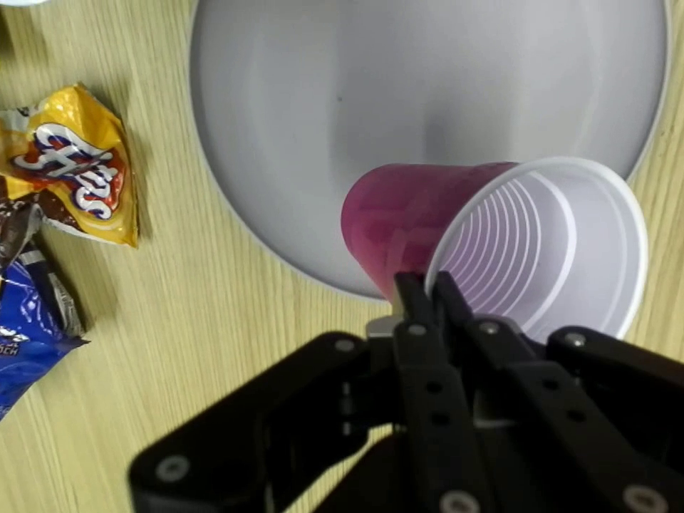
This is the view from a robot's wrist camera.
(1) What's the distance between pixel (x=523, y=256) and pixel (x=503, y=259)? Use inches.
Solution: 0.4 inches
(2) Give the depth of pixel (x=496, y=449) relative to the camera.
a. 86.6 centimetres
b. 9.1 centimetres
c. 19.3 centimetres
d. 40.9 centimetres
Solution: b
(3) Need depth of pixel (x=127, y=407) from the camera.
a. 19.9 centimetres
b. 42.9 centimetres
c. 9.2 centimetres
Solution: b
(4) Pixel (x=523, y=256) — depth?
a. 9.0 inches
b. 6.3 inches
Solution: a
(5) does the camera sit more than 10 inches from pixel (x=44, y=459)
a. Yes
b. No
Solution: a
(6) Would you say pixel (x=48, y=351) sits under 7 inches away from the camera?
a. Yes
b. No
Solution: b
